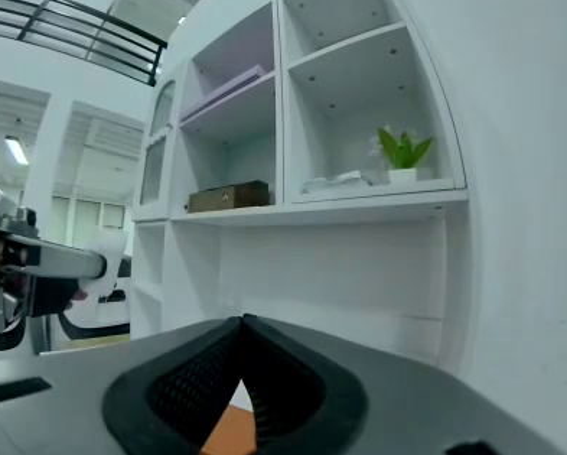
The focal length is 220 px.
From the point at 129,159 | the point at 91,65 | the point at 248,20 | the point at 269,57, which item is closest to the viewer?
the point at 248,20

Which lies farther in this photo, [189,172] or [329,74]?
[189,172]

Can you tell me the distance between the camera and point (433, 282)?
472mm

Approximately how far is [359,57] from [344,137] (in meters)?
0.230

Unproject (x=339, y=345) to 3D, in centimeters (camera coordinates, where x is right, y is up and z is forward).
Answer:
(2.6, -5.2, 9.1)

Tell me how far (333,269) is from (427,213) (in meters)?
0.296

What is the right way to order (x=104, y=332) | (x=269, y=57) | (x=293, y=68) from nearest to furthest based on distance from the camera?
(x=293, y=68) < (x=269, y=57) < (x=104, y=332)

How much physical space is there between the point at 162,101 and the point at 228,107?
1.482 feet

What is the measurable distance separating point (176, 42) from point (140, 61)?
0.620 metres

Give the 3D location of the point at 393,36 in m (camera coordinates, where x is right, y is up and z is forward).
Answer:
(0.226, 0.351, 0.312)

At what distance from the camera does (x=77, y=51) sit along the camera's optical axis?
1.306 metres

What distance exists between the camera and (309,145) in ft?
1.548

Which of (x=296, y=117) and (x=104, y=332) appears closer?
(x=296, y=117)

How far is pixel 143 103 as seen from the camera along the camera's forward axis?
5.753 ft

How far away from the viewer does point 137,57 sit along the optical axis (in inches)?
72.76

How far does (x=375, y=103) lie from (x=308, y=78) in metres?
0.212

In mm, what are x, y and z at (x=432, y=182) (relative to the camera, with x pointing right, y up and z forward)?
(210, 57, 280)

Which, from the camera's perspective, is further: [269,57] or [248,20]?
[269,57]

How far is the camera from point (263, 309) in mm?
727

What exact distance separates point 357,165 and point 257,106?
0.319 meters

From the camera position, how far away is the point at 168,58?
181.3cm

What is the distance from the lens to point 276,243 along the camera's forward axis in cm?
71.5

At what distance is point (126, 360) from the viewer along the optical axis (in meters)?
0.061
